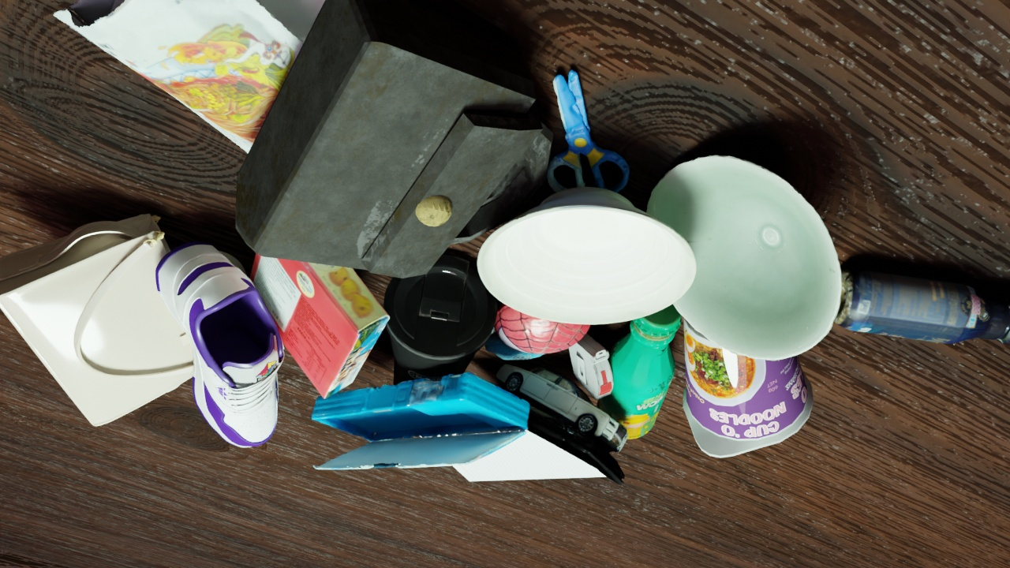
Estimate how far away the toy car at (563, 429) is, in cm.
78.9
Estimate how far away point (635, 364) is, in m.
0.708
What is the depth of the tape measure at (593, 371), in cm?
74.6
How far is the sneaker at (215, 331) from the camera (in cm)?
71.9
